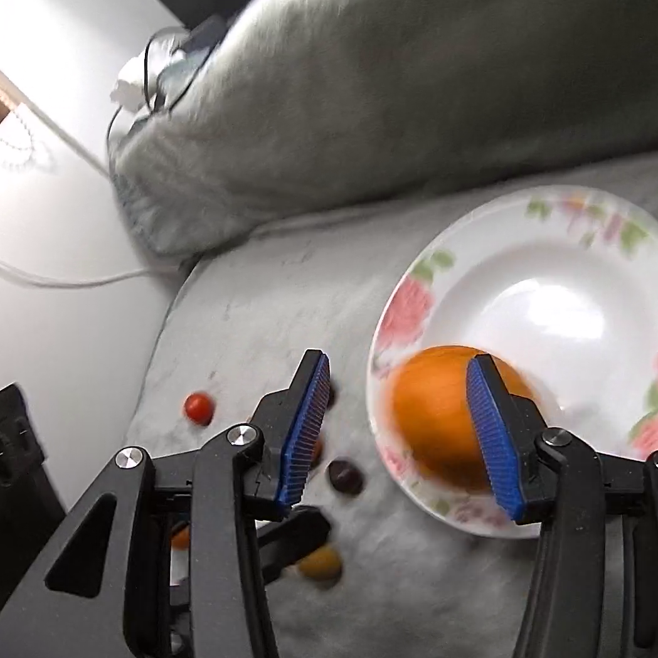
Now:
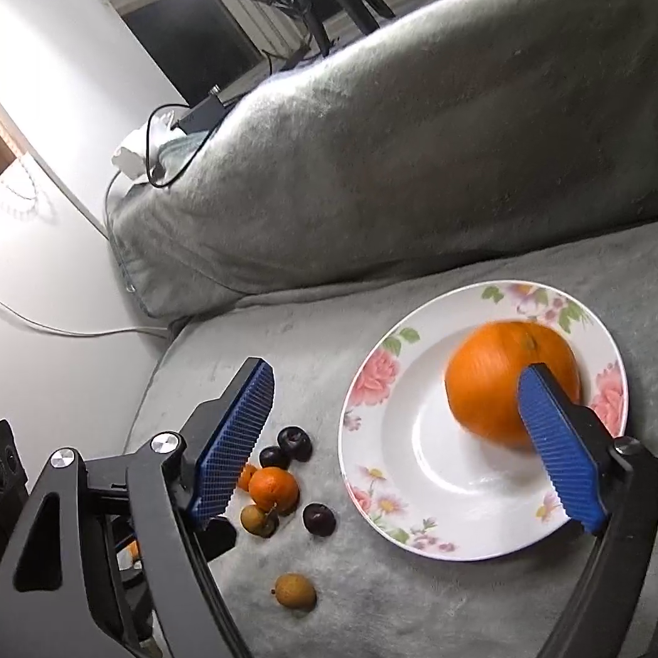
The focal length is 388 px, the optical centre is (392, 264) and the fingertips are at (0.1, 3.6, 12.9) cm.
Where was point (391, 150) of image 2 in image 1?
[424, 45]
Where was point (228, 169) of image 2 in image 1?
[233, 82]
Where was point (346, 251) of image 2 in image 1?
[371, 167]
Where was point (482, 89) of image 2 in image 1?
out of view
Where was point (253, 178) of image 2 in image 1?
[261, 89]
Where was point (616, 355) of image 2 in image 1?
out of view
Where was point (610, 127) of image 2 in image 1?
out of view
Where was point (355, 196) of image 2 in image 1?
[380, 102]
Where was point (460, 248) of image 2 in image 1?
[501, 161]
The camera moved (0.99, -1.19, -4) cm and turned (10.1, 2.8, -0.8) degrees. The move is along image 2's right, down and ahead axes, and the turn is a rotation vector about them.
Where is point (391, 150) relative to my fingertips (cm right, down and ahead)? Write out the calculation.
In image 1: (424, 45)
Lens distortion: too large to triangulate
Depth by eye ≈ 26.4 cm
Right of the camera ≈ -0.1 cm
Down from the camera ≈ -8.0 cm
Offset = (right, down, depth) − fingertips = (-0.1, -8.0, 26.4) − (0.1, 3.6, 12.9) = (-0.2, -11.6, 13.5) cm
If I closed now, would that point be between the fingertips? no
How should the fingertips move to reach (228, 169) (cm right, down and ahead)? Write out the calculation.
In image 1: (233, 82)
Lens distortion: too large to triangulate
Depth by eye ≈ 31.0 cm
Right of the camera ≈ -14.4 cm
Down from the camera ≈ -8.3 cm
Offset = (right, down, depth) − fingertips = (-14.4, -8.3, 31.0) − (0.1, 3.6, 12.9) = (-14.5, -11.9, 18.1) cm
If I closed now, would that point be between the fingertips? no
